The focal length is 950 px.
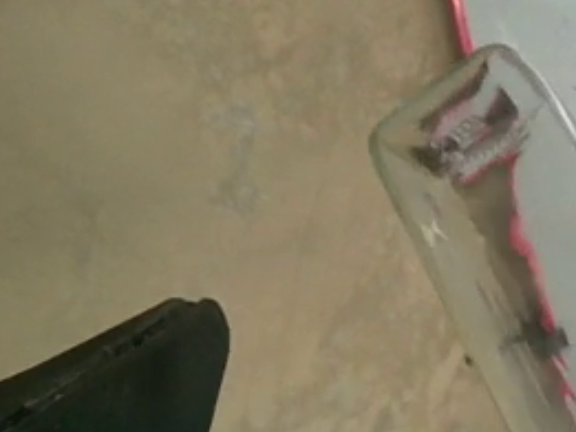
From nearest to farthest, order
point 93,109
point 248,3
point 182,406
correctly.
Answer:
point 182,406 < point 93,109 < point 248,3

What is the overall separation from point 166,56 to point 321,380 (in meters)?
0.191

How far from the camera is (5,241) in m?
0.426

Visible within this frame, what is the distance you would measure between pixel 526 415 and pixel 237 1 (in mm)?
307

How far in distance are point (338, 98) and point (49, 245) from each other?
0.176 m

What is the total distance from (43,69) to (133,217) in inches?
2.96

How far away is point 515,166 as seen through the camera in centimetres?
26.5

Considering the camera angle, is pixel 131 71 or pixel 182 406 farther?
pixel 131 71

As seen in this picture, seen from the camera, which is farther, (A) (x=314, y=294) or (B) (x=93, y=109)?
(A) (x=314, y=294)

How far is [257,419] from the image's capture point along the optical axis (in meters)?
0.507

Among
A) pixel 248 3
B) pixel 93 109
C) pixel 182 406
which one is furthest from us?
pixel 248 3

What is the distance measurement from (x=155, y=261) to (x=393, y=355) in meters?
0.168

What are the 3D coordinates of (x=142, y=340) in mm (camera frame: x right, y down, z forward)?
(-17, 16, 130)

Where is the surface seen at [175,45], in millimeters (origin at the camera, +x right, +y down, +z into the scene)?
(-50, -80, 470)

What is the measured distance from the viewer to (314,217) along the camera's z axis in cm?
52.6

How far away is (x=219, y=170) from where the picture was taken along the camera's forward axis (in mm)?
489

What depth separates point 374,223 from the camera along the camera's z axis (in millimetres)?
555

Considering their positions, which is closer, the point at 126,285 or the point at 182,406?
the point at 182,406

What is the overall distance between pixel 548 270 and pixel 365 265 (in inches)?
11.75

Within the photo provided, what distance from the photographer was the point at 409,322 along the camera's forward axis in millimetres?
575

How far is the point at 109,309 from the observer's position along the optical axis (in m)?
0.455

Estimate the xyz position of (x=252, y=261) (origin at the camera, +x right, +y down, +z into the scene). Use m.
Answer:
(-0.015, 0.022, 0.502)

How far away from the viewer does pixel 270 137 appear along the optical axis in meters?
0.508
